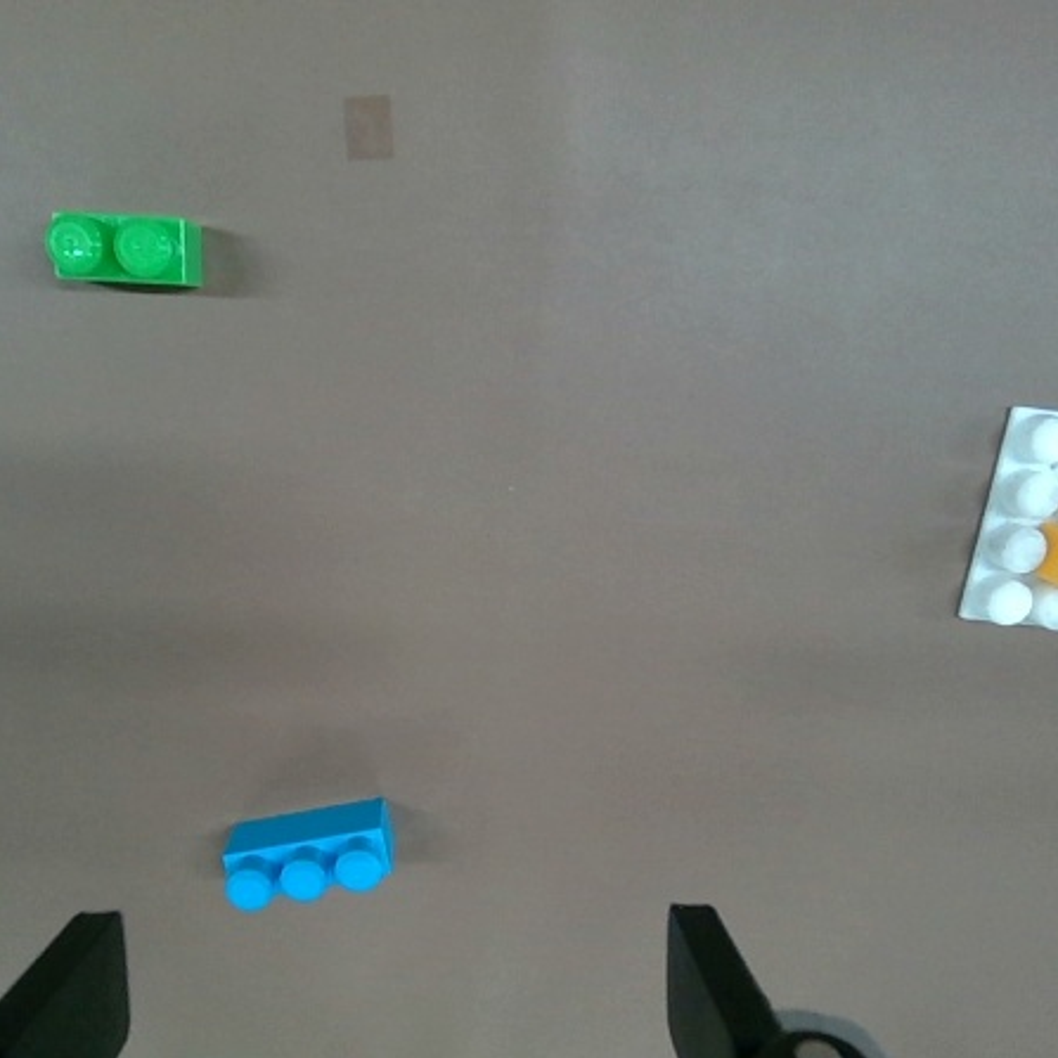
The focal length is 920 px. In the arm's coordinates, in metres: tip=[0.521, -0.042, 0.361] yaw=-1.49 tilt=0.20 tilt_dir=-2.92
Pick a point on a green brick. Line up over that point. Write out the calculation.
Green brick: pixel (124, 247)
Going straight down, the gripper lands at: (421, 505)
Offset right in the picture ≈ -0.135 m
Offset up in the picture ≈ 0.138 m
Picture right, in the arm's axes = (cos(yaw), sin(yaw)) = (cos(-1.49), sin(-1.49)) = (0.081, -0.997)
Picture up, in the arm's axes = (-sin(yaw), cos(yaw)) = (0.997, 0.081)
Move = offset right · picture right + offset up · picture up = -0.135 · (0.081, -0.997) + 0.138 · (0.997, 0.081) = (0.127, 0.146) m
Target = tip + move = (0.521, -0.042) + (0.127, 0.146) = (0.648, 0.104) m
Distance to move = √(0.127² + 0.146²) = 0.194 m
Lined up before moving (within 0.02 m)? 0.194 ≥ 0.02, so no
